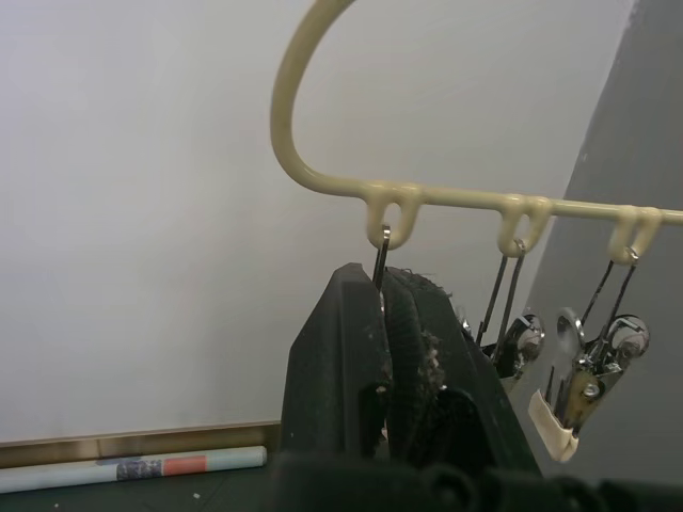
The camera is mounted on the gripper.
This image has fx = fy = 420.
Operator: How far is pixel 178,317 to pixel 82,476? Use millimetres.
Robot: 424 millimetres
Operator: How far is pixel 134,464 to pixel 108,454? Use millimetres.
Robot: 63 millimetres
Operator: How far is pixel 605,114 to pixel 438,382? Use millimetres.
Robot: 968 millimetres
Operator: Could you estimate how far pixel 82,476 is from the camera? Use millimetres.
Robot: 895 millimetres
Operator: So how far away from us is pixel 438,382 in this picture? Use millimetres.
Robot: 65 millimetres
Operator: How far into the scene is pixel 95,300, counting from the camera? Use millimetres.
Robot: 782 millimetres
